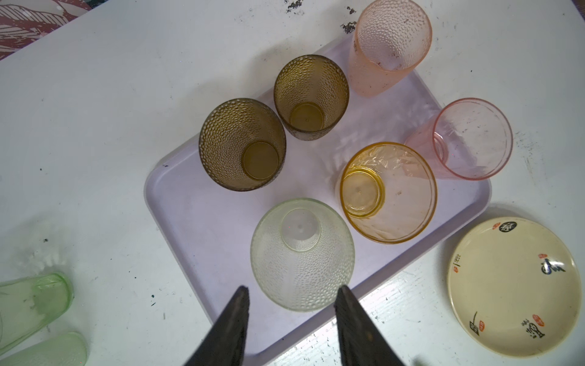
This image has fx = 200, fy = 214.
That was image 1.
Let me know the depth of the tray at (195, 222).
27.4 centimetres
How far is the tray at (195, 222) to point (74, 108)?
23.7 centimetres
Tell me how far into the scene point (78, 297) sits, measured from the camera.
27.5 centimetres
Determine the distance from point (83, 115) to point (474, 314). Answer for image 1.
57.7 centimetres
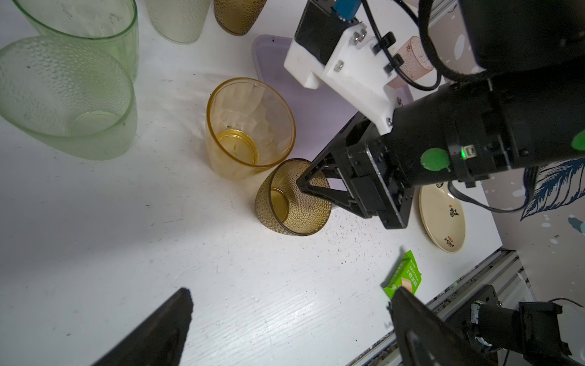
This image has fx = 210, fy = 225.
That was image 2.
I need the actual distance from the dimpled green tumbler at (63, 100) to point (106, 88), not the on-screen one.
3.3 centimetres
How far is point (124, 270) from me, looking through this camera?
19.5 centimetres
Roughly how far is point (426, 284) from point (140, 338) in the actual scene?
45.3 centimetres
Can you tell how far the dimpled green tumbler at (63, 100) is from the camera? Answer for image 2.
17.7 centimetres
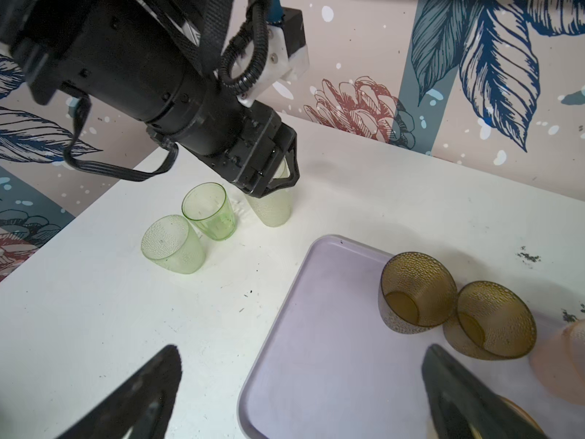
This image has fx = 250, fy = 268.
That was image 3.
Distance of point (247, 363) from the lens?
34.0 centimetres
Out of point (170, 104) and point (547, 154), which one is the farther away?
point (547, 154)
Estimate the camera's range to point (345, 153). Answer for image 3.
52.2 centimetres
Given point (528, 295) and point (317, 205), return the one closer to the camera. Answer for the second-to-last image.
point (317, 205)
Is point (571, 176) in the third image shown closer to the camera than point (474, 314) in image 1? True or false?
false
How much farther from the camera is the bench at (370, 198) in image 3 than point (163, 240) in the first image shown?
17.5 centimetres
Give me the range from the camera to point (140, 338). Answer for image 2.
6.7 centimetres
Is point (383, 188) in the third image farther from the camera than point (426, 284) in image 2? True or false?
true
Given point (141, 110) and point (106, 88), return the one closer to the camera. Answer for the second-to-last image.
point (106, 88)
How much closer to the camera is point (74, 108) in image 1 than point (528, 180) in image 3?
13.1 centimetres
